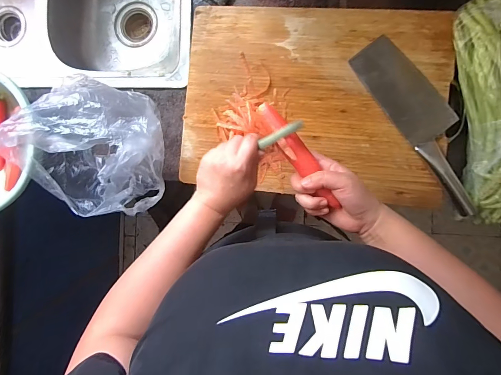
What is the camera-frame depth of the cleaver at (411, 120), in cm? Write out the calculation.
Opposite edges: (356, 53), (475, 211)
Real span parallel to the image plane ≈ 32.3 cm
Apparent span = √((475 − 356)² + (211 − 53)²) = 198 px
Focal length ≈ 300 px
Distance from the camera = focal length × real span ÷ apparent span = 300 × 32.3 ÷ 198 = 48.9 cm
